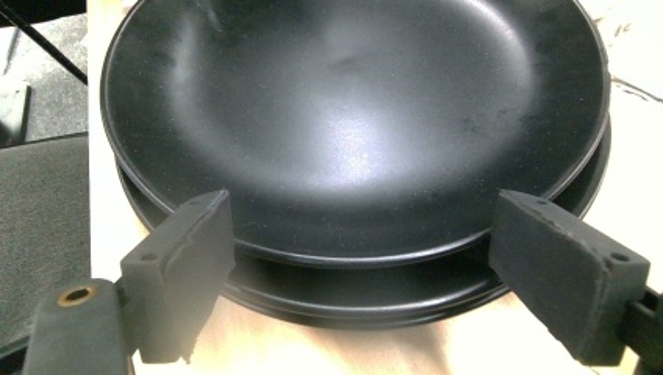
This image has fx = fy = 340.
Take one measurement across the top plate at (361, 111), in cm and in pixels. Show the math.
Real span ≈ 18.1 cm
Edges: (108, 133), (601, 133)
Span in the image = 601 - 108 = 493 px
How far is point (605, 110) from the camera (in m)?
0.12
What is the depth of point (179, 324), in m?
0.07
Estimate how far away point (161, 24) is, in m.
0.18
